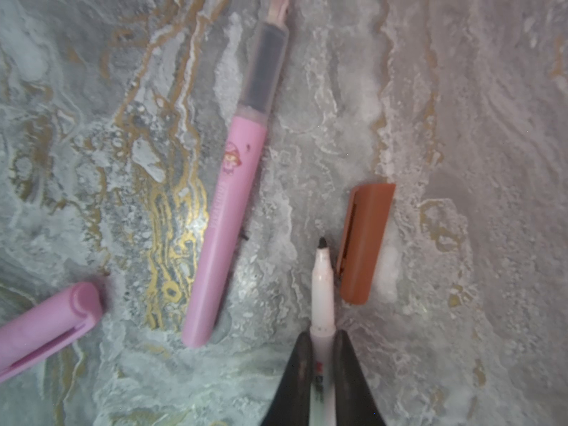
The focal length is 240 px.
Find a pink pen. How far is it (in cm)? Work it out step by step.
Position in the image: (229, 221)
Edges: (220, 169), (255, 177)
Apparent size = √((255 − 220)² + (177 − 169)²) = 36 px
Real size ≈ 1.2 cm
Depth = focal length × real size ÷ apparent size = 240 × 1.2 ÷ 36 = 8.0 cm
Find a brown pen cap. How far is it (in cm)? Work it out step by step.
Position in the image: (366, 244)
Edges: (342, 236), (381, 246)
Apparent size = √((381 − 342)² + (246 − 236)²) = 40 px
Real size ≈ 1.4 cm
Depth = focal length × real size ÷ apparent size = 240 × 1.4 ÷ 40 = 8.4 cm
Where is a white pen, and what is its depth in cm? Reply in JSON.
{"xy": [322, 281], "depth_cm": 8.8}
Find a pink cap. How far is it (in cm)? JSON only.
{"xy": [37, 333], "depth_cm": 8.5}
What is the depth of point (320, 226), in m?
0.094
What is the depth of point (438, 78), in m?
0.089
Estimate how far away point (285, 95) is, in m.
0.088
